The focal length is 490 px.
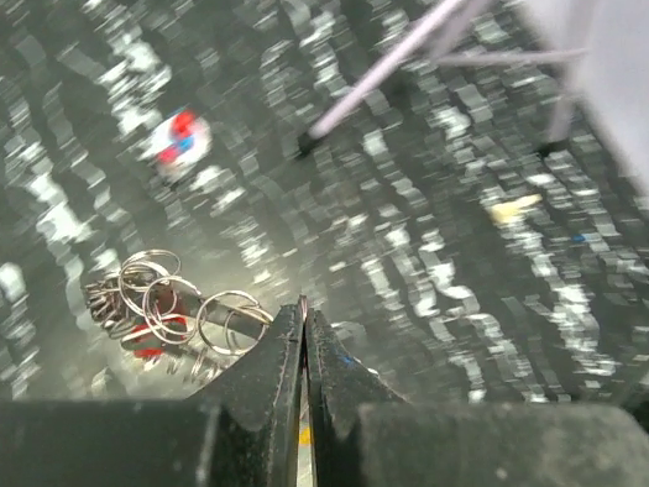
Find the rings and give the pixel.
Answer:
(165, 313)

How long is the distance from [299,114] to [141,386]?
308 millimetres

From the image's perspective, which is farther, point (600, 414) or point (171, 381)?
point (171, 381)

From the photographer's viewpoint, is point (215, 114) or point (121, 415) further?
point (215, 114)

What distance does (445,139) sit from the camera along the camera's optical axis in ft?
1.916

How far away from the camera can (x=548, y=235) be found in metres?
0.597

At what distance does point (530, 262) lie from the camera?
57.0cm

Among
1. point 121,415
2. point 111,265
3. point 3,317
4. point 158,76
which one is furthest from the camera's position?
point 158,76

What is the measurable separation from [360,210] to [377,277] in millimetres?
71

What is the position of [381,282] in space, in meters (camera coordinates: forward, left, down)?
(0.479, -0.056, 0.039)

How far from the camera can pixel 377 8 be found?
61.8 cm

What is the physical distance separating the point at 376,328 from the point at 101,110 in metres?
0.319

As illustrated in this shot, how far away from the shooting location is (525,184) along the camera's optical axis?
61.2 cm

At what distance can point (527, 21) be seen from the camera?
741 millimetres

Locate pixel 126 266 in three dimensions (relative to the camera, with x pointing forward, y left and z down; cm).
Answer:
(38.6, 16.0, 1.9)

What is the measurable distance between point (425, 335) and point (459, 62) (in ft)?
1.020

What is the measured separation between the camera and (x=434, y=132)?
22.86 inches

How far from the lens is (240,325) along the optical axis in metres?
0.410
